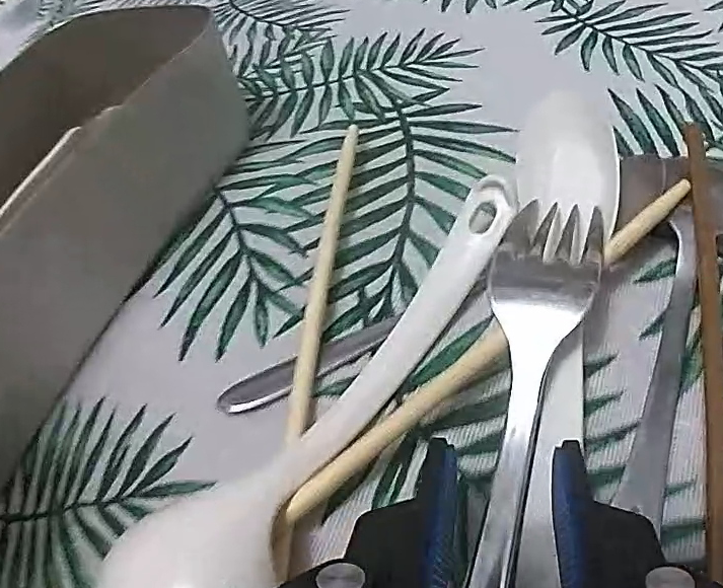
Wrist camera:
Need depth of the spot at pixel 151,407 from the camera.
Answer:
Its depth is about 6.9 inches.
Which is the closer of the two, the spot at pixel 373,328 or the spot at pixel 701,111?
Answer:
Should be the spot at pixel 373,328.
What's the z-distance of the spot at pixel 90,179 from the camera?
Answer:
The depth is 7.1 inches.
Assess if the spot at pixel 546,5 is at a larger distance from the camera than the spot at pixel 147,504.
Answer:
yes
